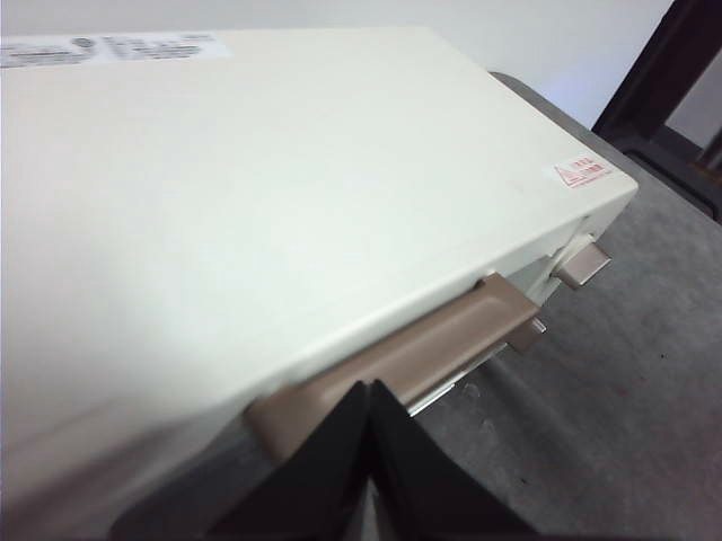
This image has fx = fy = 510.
Quick check: fingertips to the handle, along the approach axis, how far? Use a full sentence.
Answer: The axial distance from the jaws to the handle is 0.064m.
Tell me the sideways offset of the handle relative to the end effector. Use a full sentence.
Answer: The lateral move that lines the hand up with the handle is 0.017m to the right.
